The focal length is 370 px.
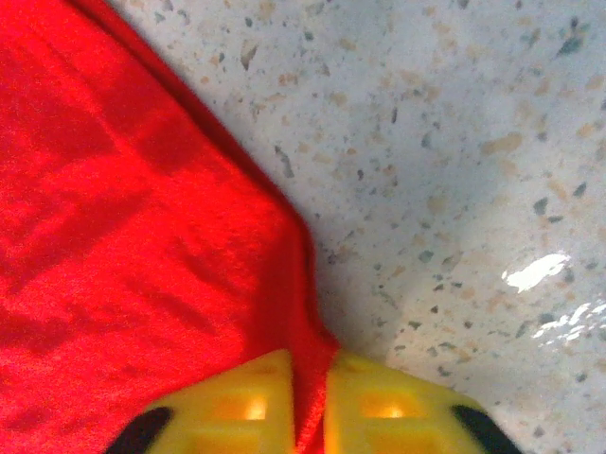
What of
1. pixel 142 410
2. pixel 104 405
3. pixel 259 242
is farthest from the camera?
pixel 104 405

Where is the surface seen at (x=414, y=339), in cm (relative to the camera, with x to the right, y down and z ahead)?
(2.6, 2.5, 8.6)

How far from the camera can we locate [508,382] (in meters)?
0.083

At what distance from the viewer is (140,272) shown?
0.097m

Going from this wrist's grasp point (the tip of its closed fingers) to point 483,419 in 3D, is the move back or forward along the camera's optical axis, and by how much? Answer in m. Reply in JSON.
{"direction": "back", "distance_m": 0.034}

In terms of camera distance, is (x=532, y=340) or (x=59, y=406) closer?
(x=532, y=340)

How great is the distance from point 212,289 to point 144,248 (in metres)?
0.021

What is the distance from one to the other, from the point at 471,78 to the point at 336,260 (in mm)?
47

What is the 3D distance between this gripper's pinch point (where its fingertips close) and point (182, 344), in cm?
3.5

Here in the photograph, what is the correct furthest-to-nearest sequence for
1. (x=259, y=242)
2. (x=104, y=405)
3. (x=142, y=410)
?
1. (x=104, y=405)
2. (x=259, y=242)
3. (x=142, y=410)

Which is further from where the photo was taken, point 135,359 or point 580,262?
point 135,359

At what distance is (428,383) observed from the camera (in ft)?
0.234

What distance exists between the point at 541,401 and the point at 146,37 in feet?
0.404

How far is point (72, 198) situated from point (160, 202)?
2.7 centimetres

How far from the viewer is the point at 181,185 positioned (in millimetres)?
89

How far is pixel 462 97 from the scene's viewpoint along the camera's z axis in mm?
72

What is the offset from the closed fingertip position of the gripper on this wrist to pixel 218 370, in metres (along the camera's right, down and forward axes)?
(-0.024, 0.002, 0.005)

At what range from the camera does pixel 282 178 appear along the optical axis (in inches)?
3.37

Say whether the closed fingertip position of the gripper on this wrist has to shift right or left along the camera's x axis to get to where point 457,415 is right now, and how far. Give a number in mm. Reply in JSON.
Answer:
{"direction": "right", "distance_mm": 24}

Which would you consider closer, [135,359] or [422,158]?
[422,158]

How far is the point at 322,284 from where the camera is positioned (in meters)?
0.089

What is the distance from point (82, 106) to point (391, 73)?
0.242 feet

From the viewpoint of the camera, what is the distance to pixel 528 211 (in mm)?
74

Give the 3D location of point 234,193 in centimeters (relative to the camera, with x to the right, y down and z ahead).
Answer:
(-1.6, -0.9, 8.6)

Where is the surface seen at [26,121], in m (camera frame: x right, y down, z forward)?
(-0.072, -0.028, 0.095)

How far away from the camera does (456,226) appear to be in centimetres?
7.8
